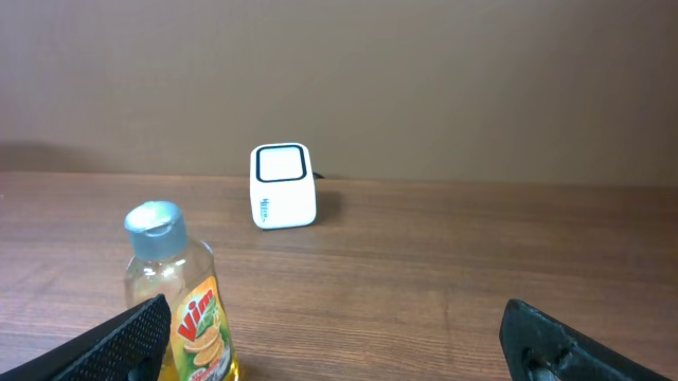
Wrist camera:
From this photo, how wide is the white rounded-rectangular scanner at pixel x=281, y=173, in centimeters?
8.7 cm.
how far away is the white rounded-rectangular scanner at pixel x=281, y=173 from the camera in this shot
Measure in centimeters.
49.9 cm.
